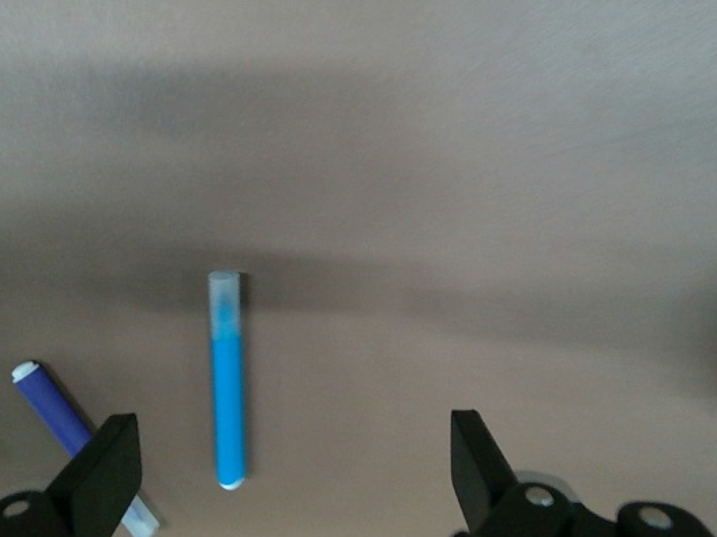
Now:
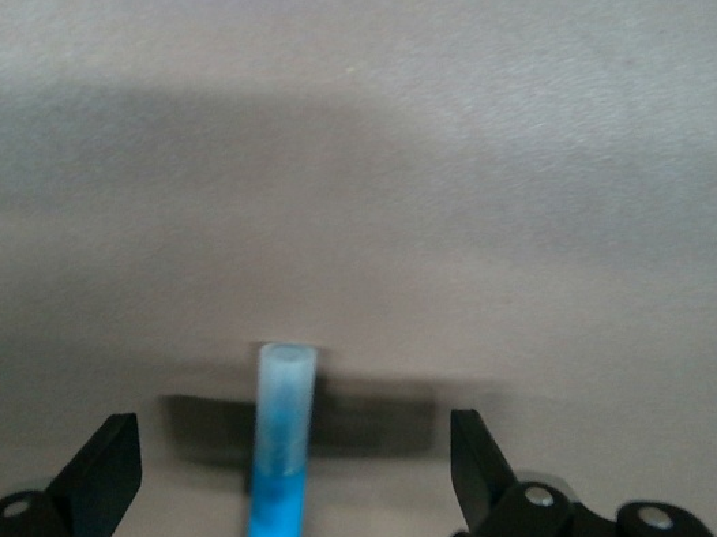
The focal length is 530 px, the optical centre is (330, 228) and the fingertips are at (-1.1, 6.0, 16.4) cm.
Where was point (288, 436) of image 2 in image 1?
[225, 319]
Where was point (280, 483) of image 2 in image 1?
[223, 344]
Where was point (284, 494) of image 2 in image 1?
[226, 350]
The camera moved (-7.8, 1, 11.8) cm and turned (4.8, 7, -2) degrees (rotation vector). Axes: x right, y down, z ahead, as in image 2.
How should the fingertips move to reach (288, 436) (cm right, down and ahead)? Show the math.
In image 1: (225, 319)
Lens distortion: small
Without the rotation = (225, 319) rotated by (-4.8, -7, 2) degrees = (149, 364)
Parallax in x = 149 − 288 = -139 px
Pixels from centre = 149 − 330 = -181 px
Depth = (focal length × move right − pixels from centre × move ahead) / parallax = (530 × (-7.8) − (-181) × 11.8) / (-139) = (-4134 − (-2135.8)) / (-139) = -1998.2 / (-139) = 14.4 cm
Right of the camera = (x − centre x) × depth / focal length = (288 − 330) × 14.4 / 530 = -1.1 cm
Down from the camera = (y − centre y) × depth / focal length = (436 − 228) × 14.4 / 530 = 5.7 cm
Offset = (right, down, depth) − fingertips = (-1.1, 5.7, 14.4) − (-1.1, 6.0, 16.4) = (0.0, -0.3, -2.0) cm
If I closed now, would that point be between the fingertips? yes
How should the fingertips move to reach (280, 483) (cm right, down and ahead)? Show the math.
In image 1: (223, 344)
Lens distortion: small
Without the rotation = (223, 344) rotated by (-4.8, -7, 2) degrees = (145, 391)
Parallax in x = 145 − 280 = -135 px
Pixels from centre = 145 − 330 = -185 px
Depth = (focal length × move right − pixels from centre × move ahead) / parallax = (530 × (-7.8) − (-185) × 11.8) / (-135) = (-4134 − (-2183)) / (-135) = -1951 / (-135) = 14.5 cm
Right of the camera = (x − centre x) × depth / focal length = (280 − 330) × 14.5 / 530 = -1.4 cm
Down from the camera = (y − centre y) × depth / focal length = (483 − 228) × 14.5 / 530 = 7.0 cm
Offset = (right, down, depth) − fingertips = (-1.4, 7.0, 14.5) − (-1.1, 6.0, 16.4) = (-0.3, 1.0, -1.9) cm
If I closed now, would that point be between the fingertips? yes
